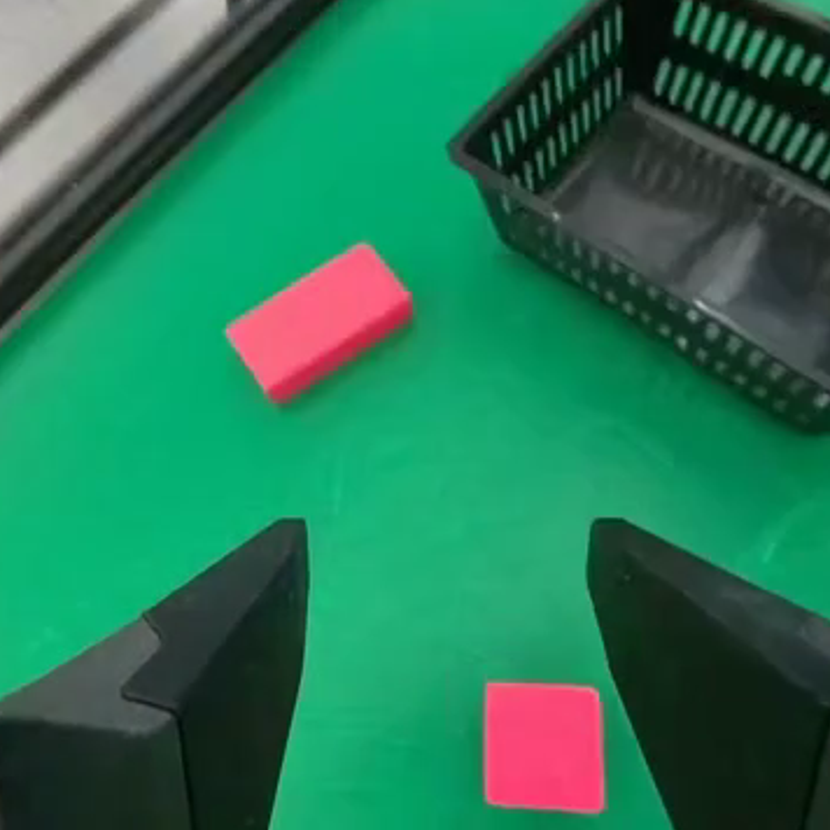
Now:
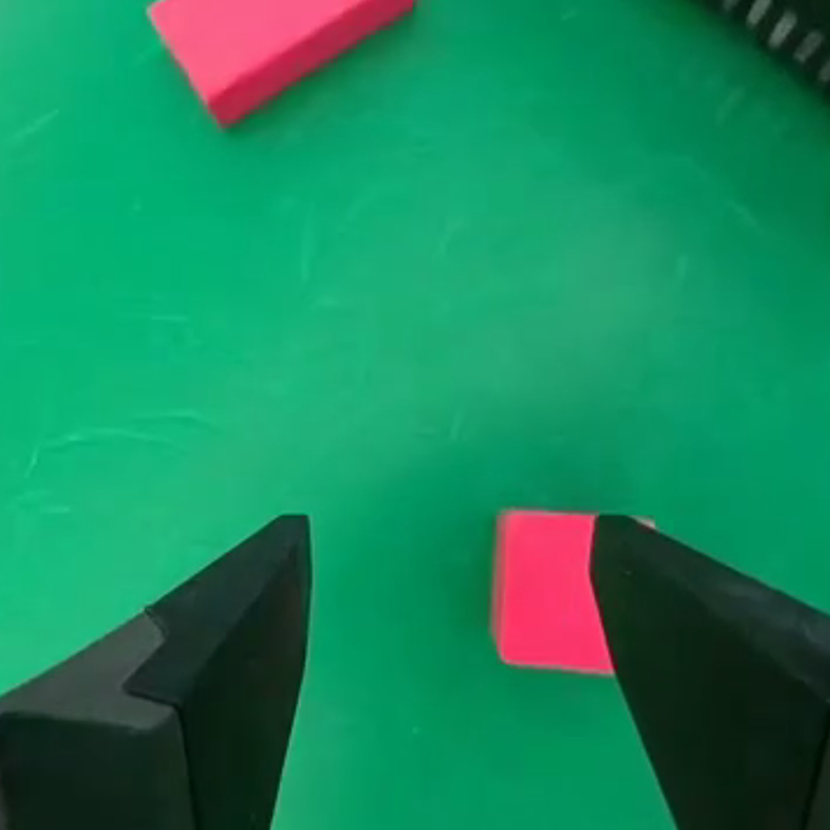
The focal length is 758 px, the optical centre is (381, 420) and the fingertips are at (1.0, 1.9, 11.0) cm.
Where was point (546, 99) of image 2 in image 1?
[510, 377]
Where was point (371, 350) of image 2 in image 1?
[385, 564]
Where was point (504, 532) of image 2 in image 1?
[491, 701]
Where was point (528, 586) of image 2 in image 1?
[512, 746]
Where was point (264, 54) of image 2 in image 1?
[309, 353]
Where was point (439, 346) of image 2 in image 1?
[436, 559]
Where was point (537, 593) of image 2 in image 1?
[519, 751]
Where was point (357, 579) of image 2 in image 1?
[375, 749]
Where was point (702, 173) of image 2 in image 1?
[626, 425]
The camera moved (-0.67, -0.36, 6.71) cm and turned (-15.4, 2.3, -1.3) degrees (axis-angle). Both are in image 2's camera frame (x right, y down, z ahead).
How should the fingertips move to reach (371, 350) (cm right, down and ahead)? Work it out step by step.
Same point in image 1: (385, 564)
Lens distortion: small, but the shift is too small to rely on once the turn is undone
Depth ≈ 19.3 cm
Right of the camera = (x - centre x) × depth / focal length = (371 - 381) × 19.3 / 758 = -0.3 cm
Down from the camera = (y - centre y) × depth / focal length = (350 - 420) × 19.3 / 758 = -1.8 cm
Offset = (right, down, depth) - fingertips = (-0.3, -1.8, 19.3) - (1.0, 1.9, 11.0) = (-1.3, -3.7, 8.3) cm
Is that point where the fingertips would close? no
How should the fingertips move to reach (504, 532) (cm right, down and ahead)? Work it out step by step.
Same point in image 1: (491, 701)
Lens distortion: small
With the camera's turn undone = (491, 701) rotated by (15.4, -2.3, 1.3) degrees = (451, 487)
Shift in x = 451 - 504 = -53 px
Pixels from centre = 451 - 381 = 70 px
Depth = (focal length × move right - pixels from centre × move ahead) / shift = (758 × (-0.67) - 70 × 6.71) / (-53) = (-507.86 - 469.7) / (-53) = -977.56 / (-53) = 18.4 cm
Right of the camera = (x - centre x) × depth / focal length = (504 - 381) × 18.4 / 758 = 3.0 cm
Down from the camera = (y - centre y) × depth / focal length = (532 - 420) × 18.4 / 758 = 2.7 cm
Offset = (right, down, depth) - fingertips = (3.0, 2.7, 18.4) - (1.0, 1.9, 11.0) = (2.0, 0.8, 7.4) cm
Is that point where the fingertips would close? no
